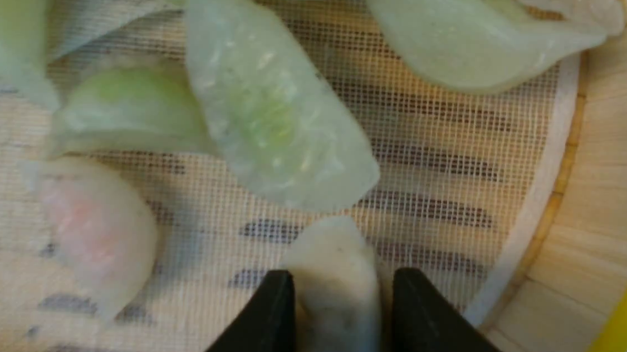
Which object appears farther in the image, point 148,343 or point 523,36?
point 148,343

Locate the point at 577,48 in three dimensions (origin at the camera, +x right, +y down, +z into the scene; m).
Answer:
(0.064, -0.031, 0.123)

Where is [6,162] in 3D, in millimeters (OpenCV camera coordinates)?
(-84, -4, 142)

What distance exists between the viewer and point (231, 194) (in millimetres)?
142

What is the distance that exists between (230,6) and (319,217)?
2.36 inches

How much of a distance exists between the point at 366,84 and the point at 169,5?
5.5 cm

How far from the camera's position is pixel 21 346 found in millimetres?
146

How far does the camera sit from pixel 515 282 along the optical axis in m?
0.144

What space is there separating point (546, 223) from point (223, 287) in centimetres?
9.4

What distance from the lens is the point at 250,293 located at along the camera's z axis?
147mm

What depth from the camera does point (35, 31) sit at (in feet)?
0.400

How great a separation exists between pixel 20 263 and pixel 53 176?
29 mm

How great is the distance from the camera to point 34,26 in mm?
121

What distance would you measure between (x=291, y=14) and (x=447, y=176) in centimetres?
6.2

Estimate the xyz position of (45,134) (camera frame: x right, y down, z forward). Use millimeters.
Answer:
(-73, -11, 140)

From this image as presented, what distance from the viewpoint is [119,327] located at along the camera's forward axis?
146 mm

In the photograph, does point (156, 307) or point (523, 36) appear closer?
point (523, 36)

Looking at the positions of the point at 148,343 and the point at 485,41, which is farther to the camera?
the point at 148,343

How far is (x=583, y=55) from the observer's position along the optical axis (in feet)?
0.470

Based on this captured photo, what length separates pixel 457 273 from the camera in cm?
14.6
